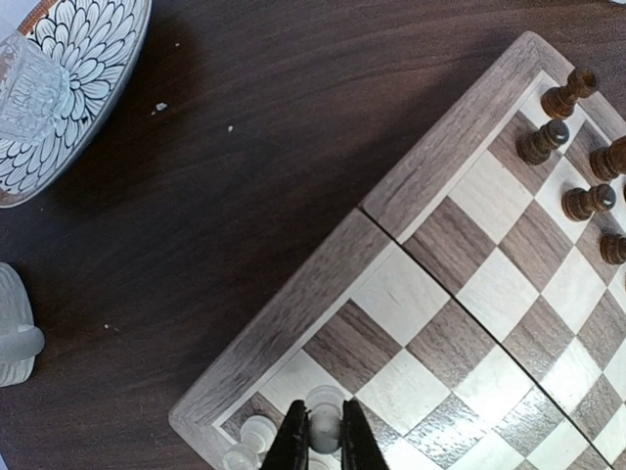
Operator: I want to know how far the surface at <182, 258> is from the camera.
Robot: 17.0 cm.
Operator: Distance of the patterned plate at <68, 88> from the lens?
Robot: 17.8 cm.
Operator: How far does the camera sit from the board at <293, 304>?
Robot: 13.5 cm.
